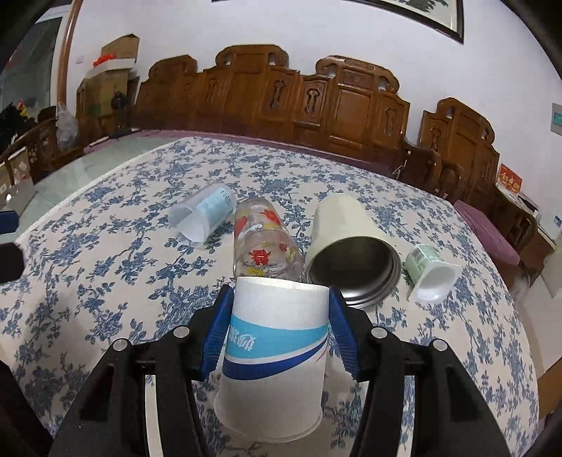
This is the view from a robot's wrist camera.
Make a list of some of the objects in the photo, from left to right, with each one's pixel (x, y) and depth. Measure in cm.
- clear plastic cup: [193, 219], 26.2 cm
- cream metal cup: [347, 251], 21.0 cm
- carved wooden sofa: [353, 109], 106.8 cm

